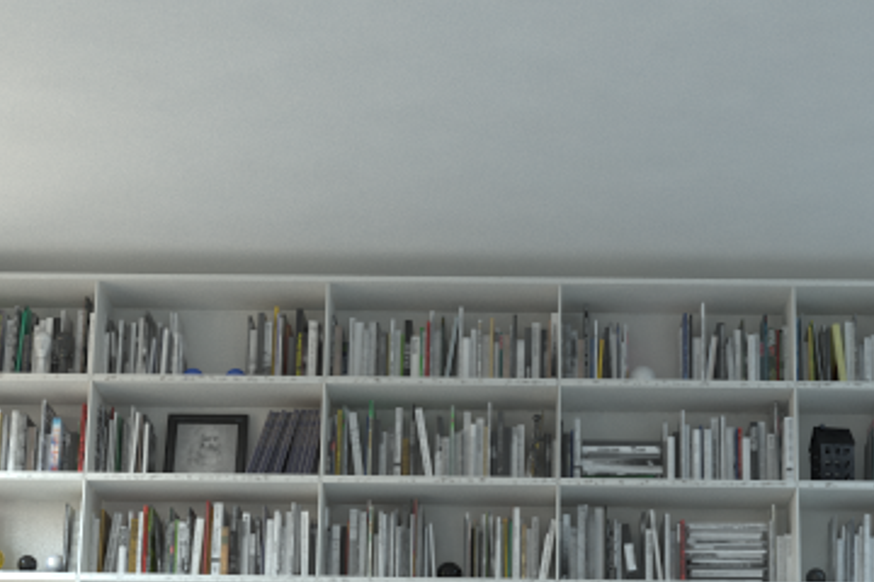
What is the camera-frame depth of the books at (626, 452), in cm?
782.2
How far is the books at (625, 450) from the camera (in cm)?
783.2
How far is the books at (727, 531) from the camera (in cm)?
773.5
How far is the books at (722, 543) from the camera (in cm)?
773.2
